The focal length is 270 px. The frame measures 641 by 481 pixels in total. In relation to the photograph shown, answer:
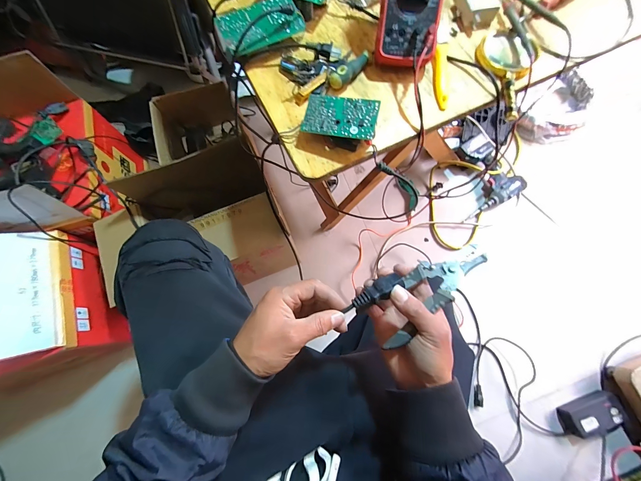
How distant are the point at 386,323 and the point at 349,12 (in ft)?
1.66

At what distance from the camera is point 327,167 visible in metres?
0.38

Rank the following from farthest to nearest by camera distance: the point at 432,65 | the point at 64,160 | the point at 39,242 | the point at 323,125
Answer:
the point at 64,160 → the point at 39,242 → the point at 432,65 → the point at 323,125

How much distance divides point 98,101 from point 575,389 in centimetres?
193.4

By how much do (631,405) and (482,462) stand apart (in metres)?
0.81

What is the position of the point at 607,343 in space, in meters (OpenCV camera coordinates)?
(0.859, 0.308, 0.813)

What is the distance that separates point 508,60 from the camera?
42.0 centimetres

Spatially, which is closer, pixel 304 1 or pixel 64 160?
pixel 304 1

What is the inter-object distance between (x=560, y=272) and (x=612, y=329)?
27.2cm

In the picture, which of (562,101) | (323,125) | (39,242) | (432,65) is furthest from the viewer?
(562,101)

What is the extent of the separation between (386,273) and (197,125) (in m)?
0.93

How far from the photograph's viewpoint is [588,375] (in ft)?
2.52

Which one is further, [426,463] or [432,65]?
[432,65]

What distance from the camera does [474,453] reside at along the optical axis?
0.904 feet

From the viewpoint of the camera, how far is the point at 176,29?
738 mm

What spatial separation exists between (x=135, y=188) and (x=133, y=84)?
84.0 centimetres

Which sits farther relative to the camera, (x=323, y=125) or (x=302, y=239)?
(x=302, y=239)

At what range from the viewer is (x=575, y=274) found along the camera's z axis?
102.2 cm

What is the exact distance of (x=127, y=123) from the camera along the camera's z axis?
3.359 feet

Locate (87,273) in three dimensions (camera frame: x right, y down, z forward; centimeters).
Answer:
(-59.4, 8.5, 69.1)

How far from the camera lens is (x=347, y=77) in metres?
0.40

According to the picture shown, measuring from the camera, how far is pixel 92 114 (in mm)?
774

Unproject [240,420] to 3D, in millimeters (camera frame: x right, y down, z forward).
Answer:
(-86, 194, 292)
